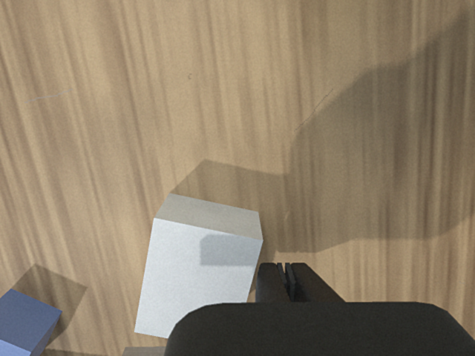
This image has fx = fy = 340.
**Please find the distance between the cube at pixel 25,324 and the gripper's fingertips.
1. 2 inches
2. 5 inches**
2. 5 inches

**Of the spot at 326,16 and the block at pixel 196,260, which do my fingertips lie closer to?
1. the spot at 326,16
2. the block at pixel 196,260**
2. the block at pixel 196,260

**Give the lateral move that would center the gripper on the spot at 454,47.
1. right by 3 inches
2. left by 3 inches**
1. right by 3 inches

